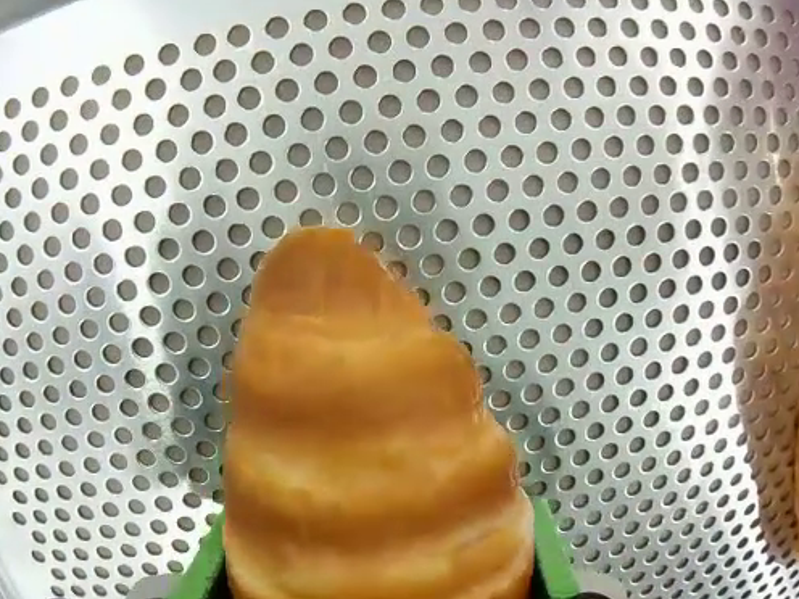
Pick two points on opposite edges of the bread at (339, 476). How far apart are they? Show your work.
Physical span ≈ 5.4 cm
Edges: (224, 476), (514, 476)
Apparent span = 514 - 224 = 290 px
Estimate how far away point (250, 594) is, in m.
0.102
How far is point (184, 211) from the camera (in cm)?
11.9
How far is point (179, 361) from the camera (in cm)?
12.9
